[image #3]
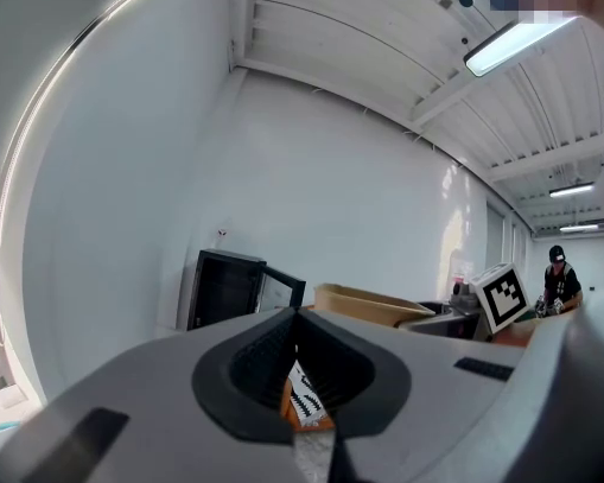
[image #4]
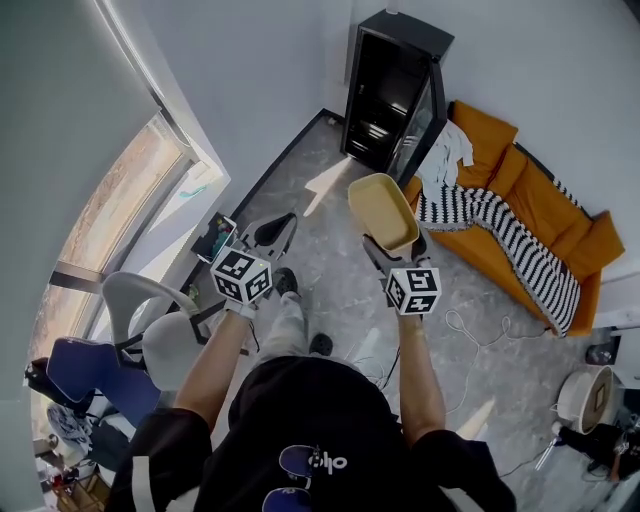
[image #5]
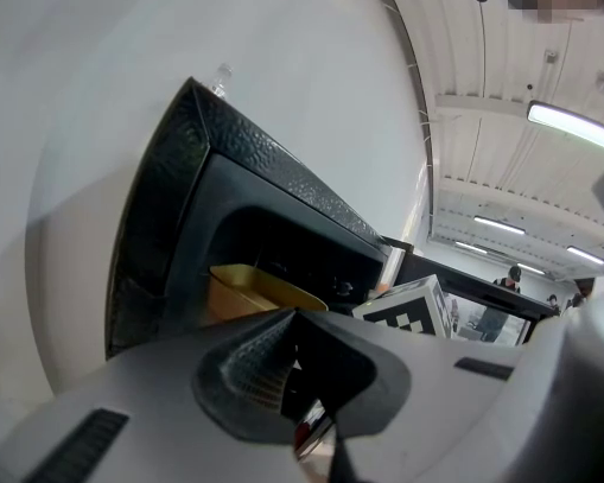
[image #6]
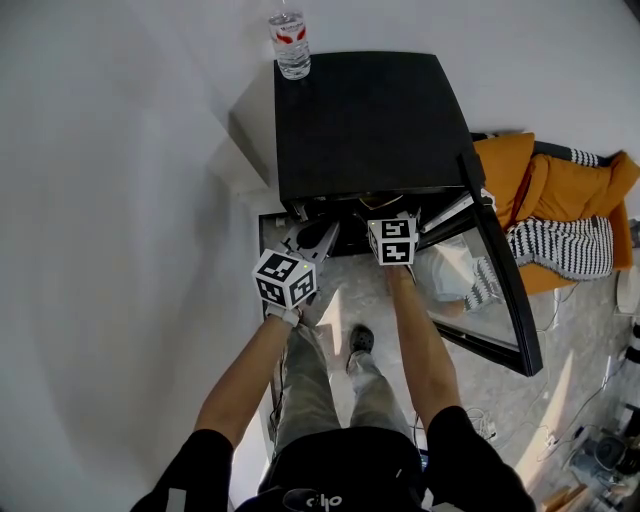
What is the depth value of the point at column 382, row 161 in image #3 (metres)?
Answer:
roughly 1.71 m
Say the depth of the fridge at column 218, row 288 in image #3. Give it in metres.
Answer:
roughly 1.06 m
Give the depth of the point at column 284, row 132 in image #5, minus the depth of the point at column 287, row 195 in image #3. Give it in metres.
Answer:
-0.96 m
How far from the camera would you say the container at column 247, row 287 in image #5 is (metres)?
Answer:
roughly 0.30 m
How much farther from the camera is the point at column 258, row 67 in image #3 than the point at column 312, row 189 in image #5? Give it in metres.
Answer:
1.11 m
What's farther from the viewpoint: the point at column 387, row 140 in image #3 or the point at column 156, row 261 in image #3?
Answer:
the point at column 387, row 140 in image #3
